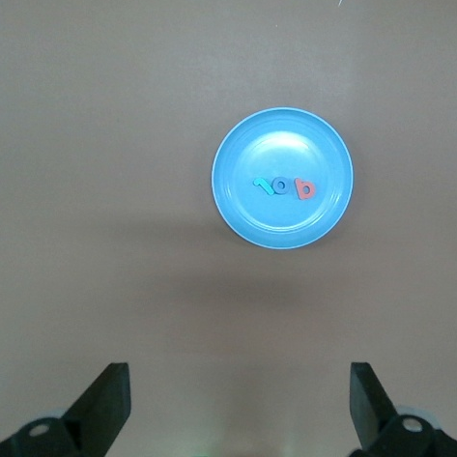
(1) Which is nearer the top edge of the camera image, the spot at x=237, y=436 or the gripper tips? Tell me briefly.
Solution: The gripper tips are closer to the top edge than the spot at x=237, y=436.
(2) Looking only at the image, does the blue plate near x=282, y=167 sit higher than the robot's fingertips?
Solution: Yes.
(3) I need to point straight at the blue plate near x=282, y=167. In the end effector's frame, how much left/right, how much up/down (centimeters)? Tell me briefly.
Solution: Move 3.5 cm to the right and 11.7 cm up.
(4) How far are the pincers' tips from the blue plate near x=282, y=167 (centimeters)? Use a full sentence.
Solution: The blue plate near x=282, y=167 is located 40.6 cm from the end effector's fingertips.
